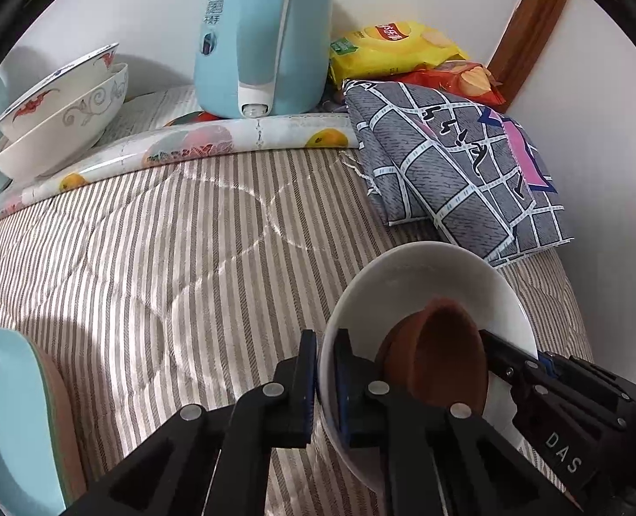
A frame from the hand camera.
### How far back from the lens is pixel (x=324, y=320)?
Approx. 156 millimeters.

### Length of the straight line joining pixel (x=324, y=320) and pixel (x=201, y=204)?
Approx. 122 millimeters.

### i need the depth for pixel (x=495, y=390)
Approx. 113 millimeters.

### Which of these two is further from the camera: pixel (x=524, y=225), pixel (x=453, y=204)?
Pixel (x=524, y=225).

### Could you check which is nearer to the camera, pixel (x=316, y=166) or pixel (x=201, y=204)?
Pixel (x=201, y=204).

### For the log: distance between pixel (x=524, y=225) and pixel (x=453, y=204)?
Approx. 152 millimeters.

### Could you estimate how far pixel (x=543, y=341) is from the camera?
Approx. 176 millimeters.

